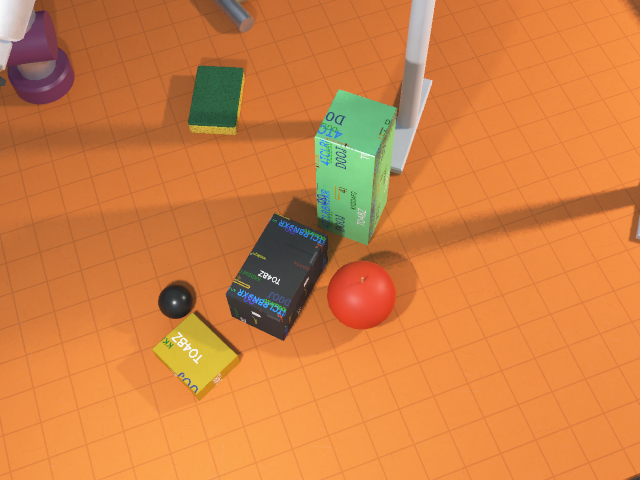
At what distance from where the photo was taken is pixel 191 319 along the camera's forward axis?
1.002m

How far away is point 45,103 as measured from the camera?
1.180 m

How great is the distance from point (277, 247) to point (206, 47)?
15.46 inches

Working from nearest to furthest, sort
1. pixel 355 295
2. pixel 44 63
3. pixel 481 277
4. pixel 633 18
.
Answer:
pixel 355 295 → pixel 481 277 → pixel 44 63 → pixel 633 18

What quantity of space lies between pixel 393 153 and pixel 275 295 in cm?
28.4

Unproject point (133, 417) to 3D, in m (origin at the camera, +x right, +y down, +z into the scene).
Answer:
(-0.219, 0.208, 0.975)

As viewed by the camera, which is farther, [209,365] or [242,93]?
[242,93]

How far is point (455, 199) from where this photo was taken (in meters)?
1.104

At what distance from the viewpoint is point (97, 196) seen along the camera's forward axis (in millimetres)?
1114

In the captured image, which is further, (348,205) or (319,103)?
(319,103)

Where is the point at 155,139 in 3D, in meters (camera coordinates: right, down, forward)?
(-0.228, -0.140, 1.155)

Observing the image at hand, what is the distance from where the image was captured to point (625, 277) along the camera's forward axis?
104.9 cm

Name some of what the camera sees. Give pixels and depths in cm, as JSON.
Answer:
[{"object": "ball", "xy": [175, 301], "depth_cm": 99.8}]

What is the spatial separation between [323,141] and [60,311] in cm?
40.5

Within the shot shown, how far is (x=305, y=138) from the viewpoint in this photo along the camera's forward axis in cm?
115.2

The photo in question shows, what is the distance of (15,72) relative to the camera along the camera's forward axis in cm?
116.8

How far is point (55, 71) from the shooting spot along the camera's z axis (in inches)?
45.98

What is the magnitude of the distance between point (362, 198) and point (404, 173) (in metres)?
0.167
